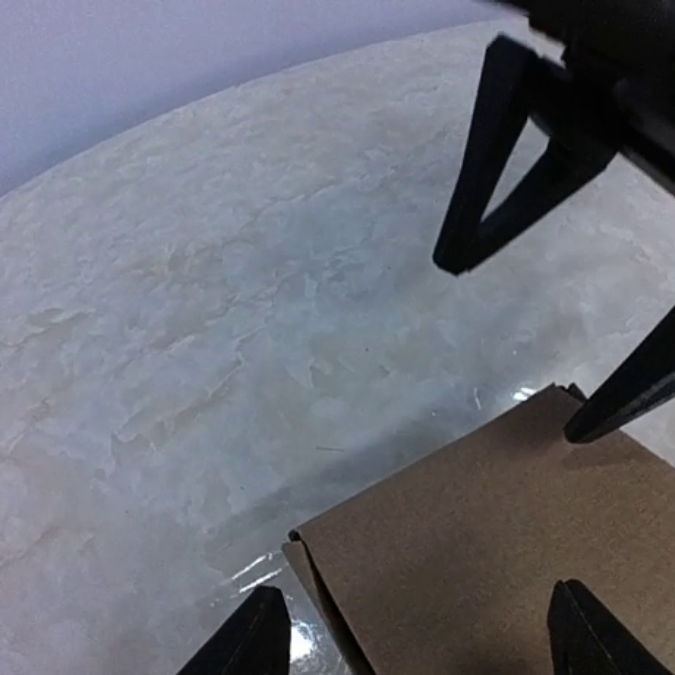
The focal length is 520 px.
How far ahead of the fingertips, in the direction they point, is the brown cardboard box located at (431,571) (millimeters)? 31 mm
Would the tool's pointing direction hit within 10 mm of the brown cardboard box? no
